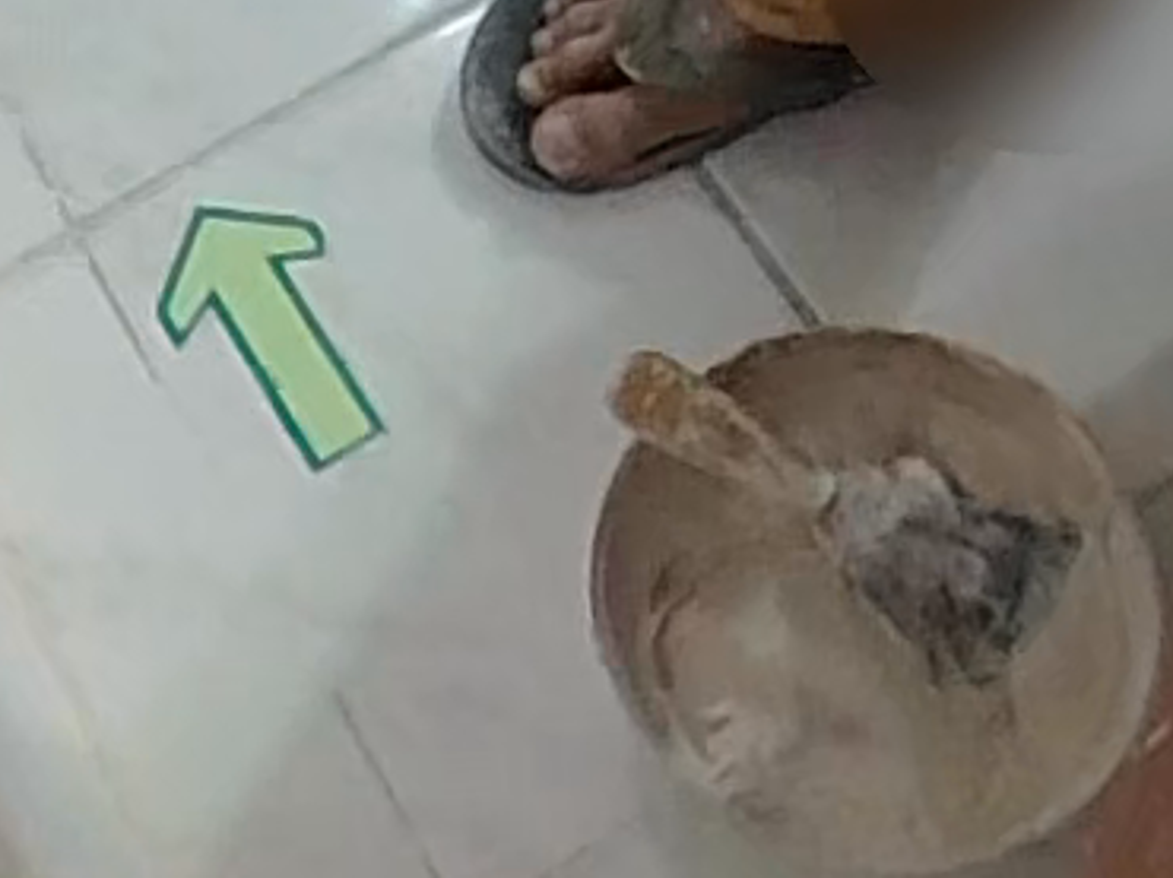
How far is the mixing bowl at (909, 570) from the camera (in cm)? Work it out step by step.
Edges: (588, 595), (1159, 595)
Real size ≈ 19.0 cm
Size in the image = 1159 − 588 = 571 px
Focal length ≈ 1830 px
Depth = focal length × real size / size in the image = 1830 × 19.0 / 571 = 60.9 cm
